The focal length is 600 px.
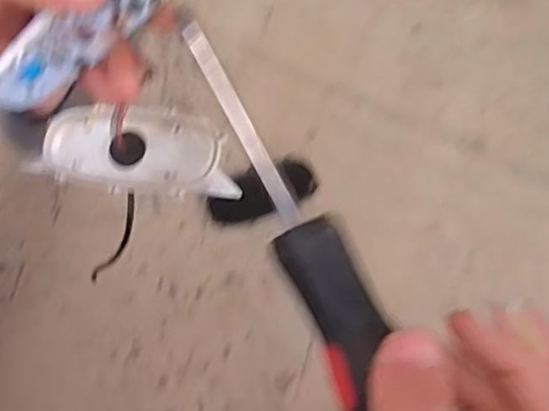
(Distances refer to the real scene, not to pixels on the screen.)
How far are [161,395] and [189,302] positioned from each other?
3.89 inches

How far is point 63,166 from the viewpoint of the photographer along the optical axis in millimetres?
384

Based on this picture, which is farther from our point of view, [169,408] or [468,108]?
[468,108]

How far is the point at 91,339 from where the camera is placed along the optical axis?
625 mm

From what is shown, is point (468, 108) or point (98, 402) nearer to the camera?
point (98, 402)

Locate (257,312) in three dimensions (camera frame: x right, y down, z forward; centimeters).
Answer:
(-2.4, 11.4, 67.4)

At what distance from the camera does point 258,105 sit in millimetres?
740

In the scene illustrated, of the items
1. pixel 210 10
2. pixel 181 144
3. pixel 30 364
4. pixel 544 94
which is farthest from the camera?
pixel 544 94

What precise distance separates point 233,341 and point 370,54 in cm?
38.6

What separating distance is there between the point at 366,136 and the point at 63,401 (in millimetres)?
459

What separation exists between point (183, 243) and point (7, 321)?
0.208 meters

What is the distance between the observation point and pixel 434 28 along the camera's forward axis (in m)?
0.805

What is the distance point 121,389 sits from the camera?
62.6 cm

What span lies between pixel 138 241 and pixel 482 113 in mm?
441

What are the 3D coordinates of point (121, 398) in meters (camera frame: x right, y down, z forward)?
(-0.161, 0.201, 0.625)

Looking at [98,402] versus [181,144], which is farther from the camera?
[98,402]

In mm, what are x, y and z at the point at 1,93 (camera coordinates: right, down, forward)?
(-113, -46, 231)

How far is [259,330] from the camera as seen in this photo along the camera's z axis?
2.207ft

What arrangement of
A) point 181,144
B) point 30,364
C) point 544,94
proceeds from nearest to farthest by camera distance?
1. point 181,144
2. point 30,364
3. point 544,94

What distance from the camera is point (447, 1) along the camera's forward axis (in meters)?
0.818

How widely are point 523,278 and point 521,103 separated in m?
0.210

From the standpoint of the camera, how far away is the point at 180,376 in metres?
0.646

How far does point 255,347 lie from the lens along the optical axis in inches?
26.35
